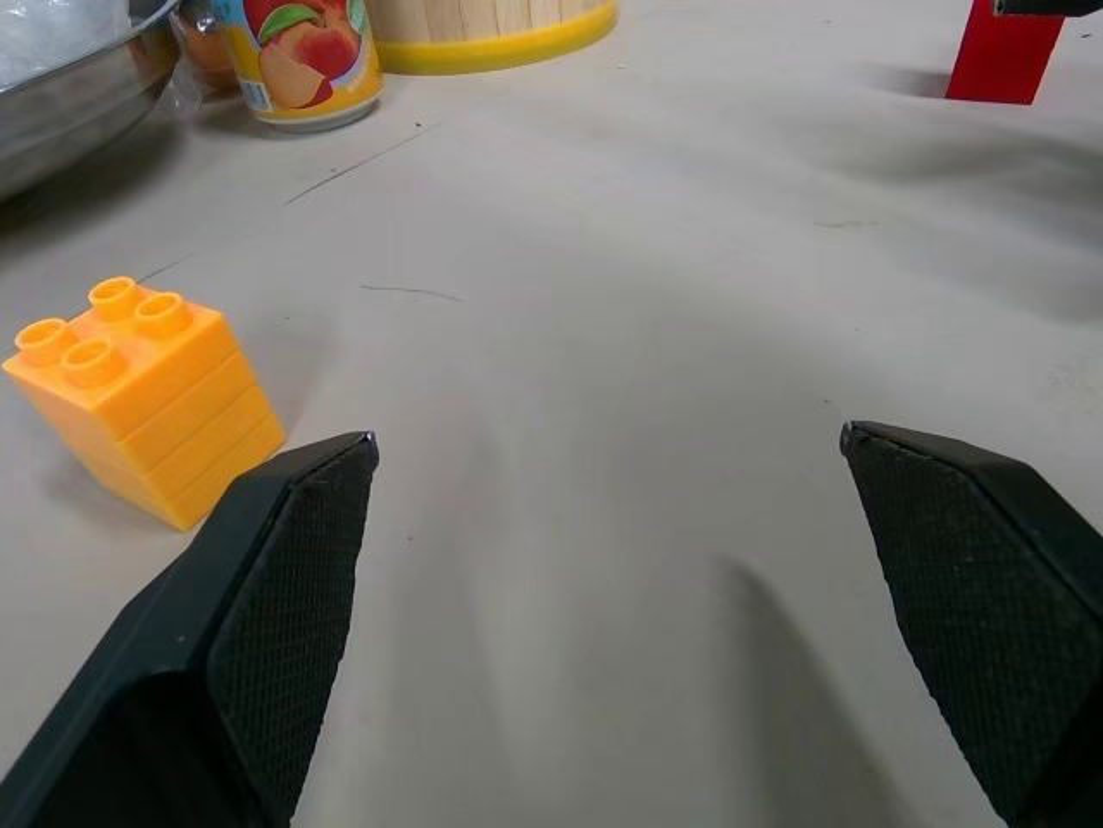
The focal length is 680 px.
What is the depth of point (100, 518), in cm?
14.7
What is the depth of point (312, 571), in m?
0.08
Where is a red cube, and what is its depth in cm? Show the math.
Location: (1002, 50)
Endpoints: (961, 44), (1045, 70)
Span in pixels = sqrt((1045 - 961)^2 + (70 - 44)^2) = 88 px
Actual span ≈ 3.1 cm
Depth = focal length * actual span / span in pixels = 680 * 3.1 / 88 = 24.0 cm
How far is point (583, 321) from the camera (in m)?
0.18
